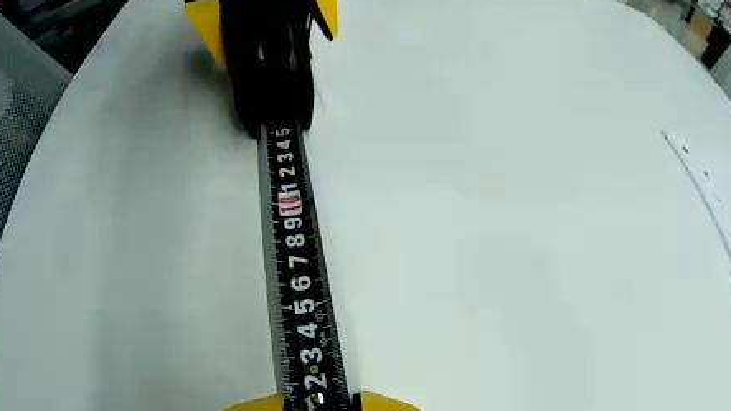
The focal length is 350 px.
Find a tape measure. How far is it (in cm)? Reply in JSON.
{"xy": [314, 388], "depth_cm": 11.5}
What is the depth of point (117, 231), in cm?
16.8
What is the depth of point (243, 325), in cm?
14.2
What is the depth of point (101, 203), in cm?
17.8
